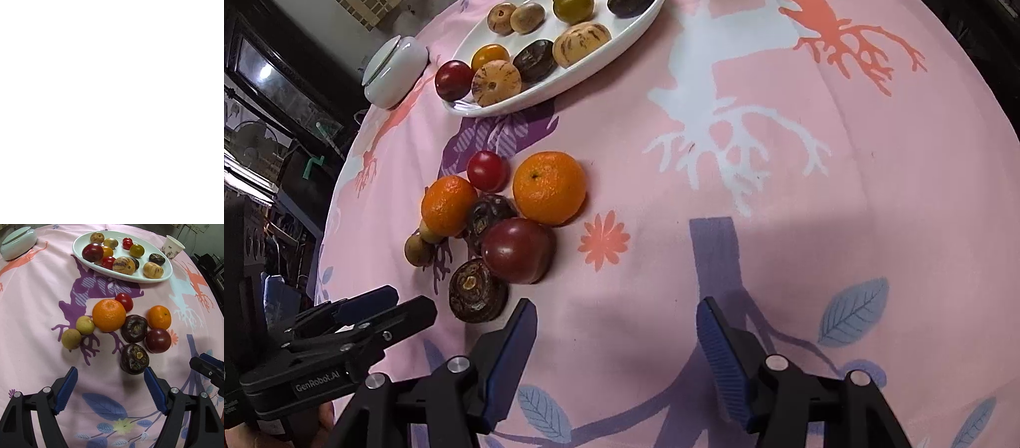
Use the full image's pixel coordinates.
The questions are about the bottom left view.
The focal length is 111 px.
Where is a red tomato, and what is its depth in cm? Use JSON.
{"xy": [124, 301], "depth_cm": 16.2}
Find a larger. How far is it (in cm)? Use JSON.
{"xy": [108, 315], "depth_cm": 13.7}
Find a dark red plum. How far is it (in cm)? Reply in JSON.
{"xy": [157, 340], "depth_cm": 14.4}
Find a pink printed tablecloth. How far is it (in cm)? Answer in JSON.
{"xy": [19, 332], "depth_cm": 13.9}
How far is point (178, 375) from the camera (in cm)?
17.1
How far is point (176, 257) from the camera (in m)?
0.299
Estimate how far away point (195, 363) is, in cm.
12.1
